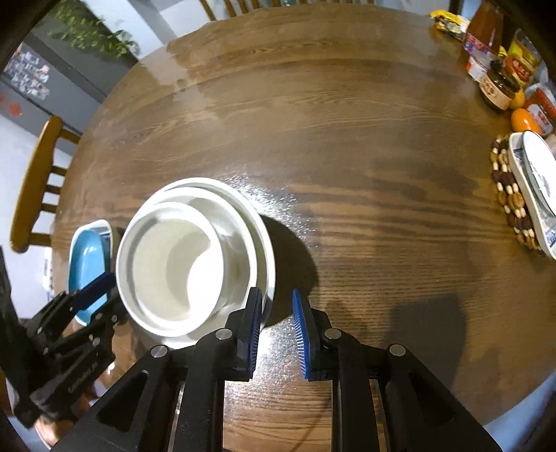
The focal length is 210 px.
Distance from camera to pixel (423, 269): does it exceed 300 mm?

No

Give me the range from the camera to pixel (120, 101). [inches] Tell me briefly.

In camera coordinates, pixel (120, 101) has a depth of 13.4 in.

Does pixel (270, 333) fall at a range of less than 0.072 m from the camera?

No

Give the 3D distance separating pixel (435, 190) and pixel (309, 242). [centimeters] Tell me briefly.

distance from pixel (435, 190) to pixel (309, 242) is roughly 13.4 cm

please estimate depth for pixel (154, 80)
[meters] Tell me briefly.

From where the picture was taken, pixel (154, 80) is about 0.313 m away.

